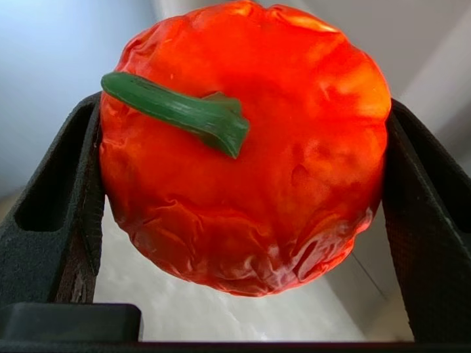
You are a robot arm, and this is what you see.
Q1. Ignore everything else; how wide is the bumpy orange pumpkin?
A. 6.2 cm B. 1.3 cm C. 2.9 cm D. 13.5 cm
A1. A

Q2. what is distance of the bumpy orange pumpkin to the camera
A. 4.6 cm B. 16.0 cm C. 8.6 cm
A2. C

